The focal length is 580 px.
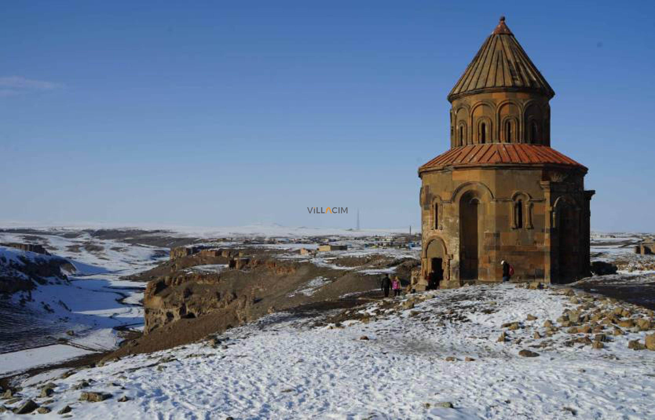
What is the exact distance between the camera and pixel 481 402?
9781mm

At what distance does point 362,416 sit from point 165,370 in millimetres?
5168

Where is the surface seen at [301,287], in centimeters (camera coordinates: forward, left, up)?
(4391, 193, -587)

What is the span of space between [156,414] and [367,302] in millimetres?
15340

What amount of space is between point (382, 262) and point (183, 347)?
3314 cm

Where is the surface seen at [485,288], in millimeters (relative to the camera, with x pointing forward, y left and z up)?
(20375, -5548, -2773)

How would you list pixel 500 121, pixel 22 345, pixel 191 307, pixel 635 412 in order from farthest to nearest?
pixel 191 307 > pixel 22 345 > pixel 500 121 > pixel 635 412

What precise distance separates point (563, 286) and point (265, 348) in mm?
11274

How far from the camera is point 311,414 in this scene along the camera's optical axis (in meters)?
9.71

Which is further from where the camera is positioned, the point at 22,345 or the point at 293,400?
the point at 22,345

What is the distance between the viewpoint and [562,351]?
12.5m

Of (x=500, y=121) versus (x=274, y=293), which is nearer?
(x=500, y=121)

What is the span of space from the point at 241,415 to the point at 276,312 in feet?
48.0

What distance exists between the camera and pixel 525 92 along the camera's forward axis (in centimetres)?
2464

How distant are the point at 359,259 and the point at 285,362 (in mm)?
42794

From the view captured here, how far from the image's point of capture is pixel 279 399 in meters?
10.5

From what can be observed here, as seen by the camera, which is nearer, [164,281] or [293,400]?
[293,400]

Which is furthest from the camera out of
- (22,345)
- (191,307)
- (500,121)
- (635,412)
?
(191,307)

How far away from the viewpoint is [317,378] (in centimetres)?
1172

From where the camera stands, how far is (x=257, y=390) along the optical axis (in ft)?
36.4

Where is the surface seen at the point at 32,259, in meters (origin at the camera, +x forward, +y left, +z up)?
(72.50, 36.89, -6.17)

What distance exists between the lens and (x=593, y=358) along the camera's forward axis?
38.7 ft

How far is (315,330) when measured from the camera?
17578 millimetres
